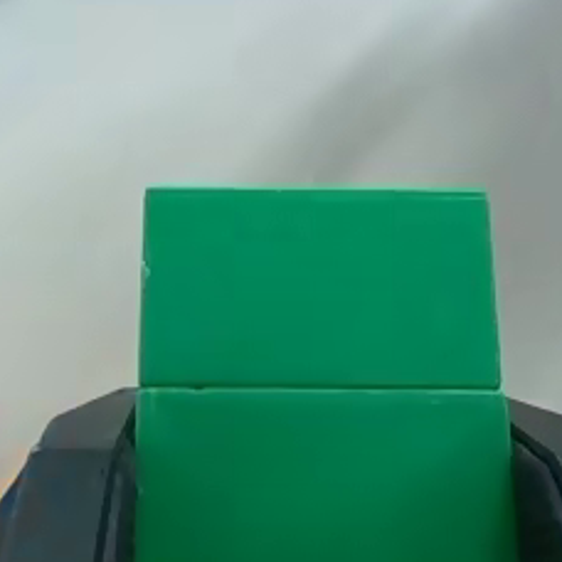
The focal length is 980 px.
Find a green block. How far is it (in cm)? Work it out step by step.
Location: (346, 287)
Edges: (144, 289), (494, 289)
Apparent size = 494 - 144 = 350 px
Actual size ≈ 3.1 cm
Distance = focal length · actual size / apparent size = 980 · 3.1 / 350 = 8.7 cm
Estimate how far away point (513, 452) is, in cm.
8.1
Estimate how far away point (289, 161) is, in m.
0.230
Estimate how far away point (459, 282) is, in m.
0.087
